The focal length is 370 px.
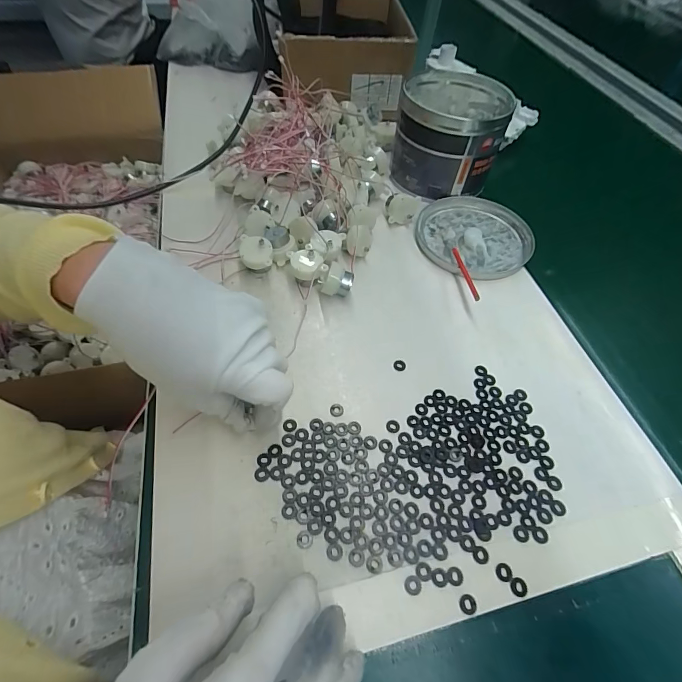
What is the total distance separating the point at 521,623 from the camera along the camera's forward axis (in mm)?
229

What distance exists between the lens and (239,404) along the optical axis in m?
0.26

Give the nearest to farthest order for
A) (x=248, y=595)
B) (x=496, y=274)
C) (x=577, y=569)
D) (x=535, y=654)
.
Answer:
(x=248, y=595), (x=535, y=654), (x=577, y=569), (x=496, y=274)

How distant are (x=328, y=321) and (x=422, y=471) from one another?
157mm

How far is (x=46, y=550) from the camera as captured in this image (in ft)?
0.71

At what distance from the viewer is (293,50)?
1.661 ft

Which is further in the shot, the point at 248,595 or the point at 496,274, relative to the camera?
the point at 496,274

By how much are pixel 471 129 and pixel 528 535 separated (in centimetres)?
38.3

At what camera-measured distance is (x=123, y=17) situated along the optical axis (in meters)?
0.86

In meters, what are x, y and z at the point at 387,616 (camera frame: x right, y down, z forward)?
(0.028, 0.168, 0.228)

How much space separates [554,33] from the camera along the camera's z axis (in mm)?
872

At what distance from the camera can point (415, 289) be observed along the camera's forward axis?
1.274ft

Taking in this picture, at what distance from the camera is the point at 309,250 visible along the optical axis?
0.37 metres

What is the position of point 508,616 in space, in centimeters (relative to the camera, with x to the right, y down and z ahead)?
(10.3, 17.0, 23.1)

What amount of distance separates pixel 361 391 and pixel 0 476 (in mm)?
230

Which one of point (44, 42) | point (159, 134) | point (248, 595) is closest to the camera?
point (248, 595)

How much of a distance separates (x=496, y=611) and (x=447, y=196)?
41.6 centimetres

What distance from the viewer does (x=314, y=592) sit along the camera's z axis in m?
0.21

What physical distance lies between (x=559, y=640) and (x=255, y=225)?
0.41 metres

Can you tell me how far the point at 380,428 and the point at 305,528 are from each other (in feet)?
0.30

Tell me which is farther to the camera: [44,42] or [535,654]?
[44,42]

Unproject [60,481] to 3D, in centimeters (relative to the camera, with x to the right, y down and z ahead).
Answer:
(-17.7, 8.9, 23.6)

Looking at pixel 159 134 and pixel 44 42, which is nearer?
pixel 159 134
